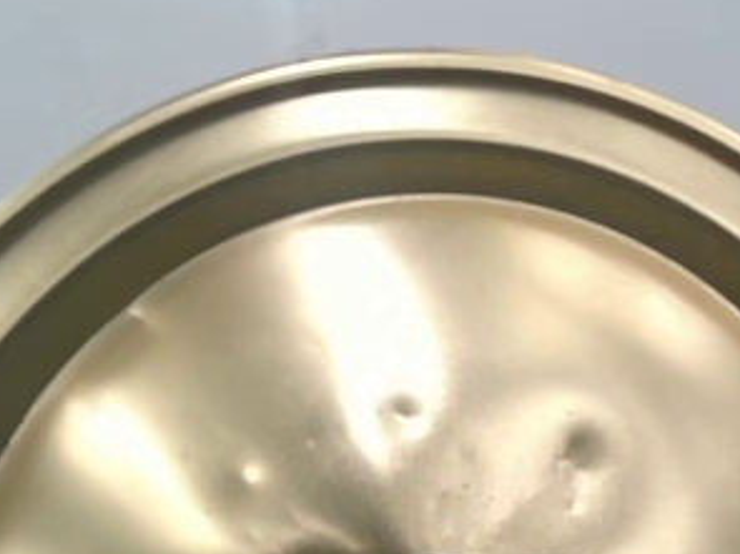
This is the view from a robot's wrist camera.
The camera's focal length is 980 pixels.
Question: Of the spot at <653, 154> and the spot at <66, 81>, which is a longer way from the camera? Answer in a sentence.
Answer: The spot at <66, 81> is further away.

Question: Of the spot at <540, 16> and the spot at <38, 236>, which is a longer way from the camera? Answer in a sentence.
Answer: The spot at <540, 16> is further away.

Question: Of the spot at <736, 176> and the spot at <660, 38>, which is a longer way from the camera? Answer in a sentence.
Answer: The spot at <660, 38> is further away.

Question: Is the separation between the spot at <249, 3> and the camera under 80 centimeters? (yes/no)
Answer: yes

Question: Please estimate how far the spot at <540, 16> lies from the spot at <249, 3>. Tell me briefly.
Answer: Roughly 12.1 centimeters.

